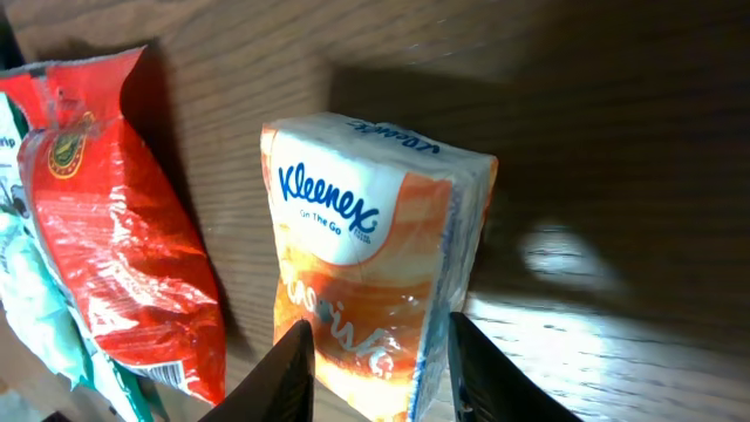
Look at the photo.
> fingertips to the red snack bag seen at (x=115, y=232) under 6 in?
Yes
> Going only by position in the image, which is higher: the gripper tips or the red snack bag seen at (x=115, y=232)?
The red snack bag seen at (x=115, y=232)
